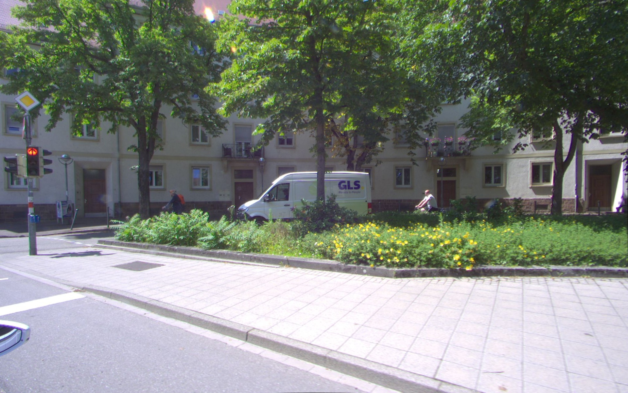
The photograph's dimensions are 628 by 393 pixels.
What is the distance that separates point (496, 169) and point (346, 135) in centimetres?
1169

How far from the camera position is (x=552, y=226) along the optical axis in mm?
7152

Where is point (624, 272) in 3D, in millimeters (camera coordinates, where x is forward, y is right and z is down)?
(4853, 4686, 1011)

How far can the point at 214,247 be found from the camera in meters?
8.14

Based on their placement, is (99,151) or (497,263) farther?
(99,151)

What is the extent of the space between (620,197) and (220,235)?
83.5 feet

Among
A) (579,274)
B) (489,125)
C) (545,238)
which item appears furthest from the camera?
(489,125)

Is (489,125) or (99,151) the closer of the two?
(489,125)

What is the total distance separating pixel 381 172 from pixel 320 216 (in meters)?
17.5

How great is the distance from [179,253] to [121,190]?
15.8 metres

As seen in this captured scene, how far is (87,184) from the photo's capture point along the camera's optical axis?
68.3 ft

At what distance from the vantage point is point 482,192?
23.5 metres

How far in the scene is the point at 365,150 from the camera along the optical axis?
65.8 feet

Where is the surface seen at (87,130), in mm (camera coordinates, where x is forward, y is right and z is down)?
(20316, -14347, -4377)

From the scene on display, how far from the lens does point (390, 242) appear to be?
566 cm

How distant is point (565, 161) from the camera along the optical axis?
21.7 m

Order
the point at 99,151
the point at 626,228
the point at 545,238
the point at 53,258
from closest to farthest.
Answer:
the point at 545,238
the point at 626,228
the point at 53,258
the point at 99,151

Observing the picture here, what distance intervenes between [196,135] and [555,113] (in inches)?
827

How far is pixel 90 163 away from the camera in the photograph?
2048 cm

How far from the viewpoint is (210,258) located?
749 centimetres

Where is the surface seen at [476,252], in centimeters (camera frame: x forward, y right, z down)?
(543, 273, 82)

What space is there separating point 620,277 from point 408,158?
20267 mm

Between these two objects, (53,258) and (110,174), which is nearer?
(53,258)
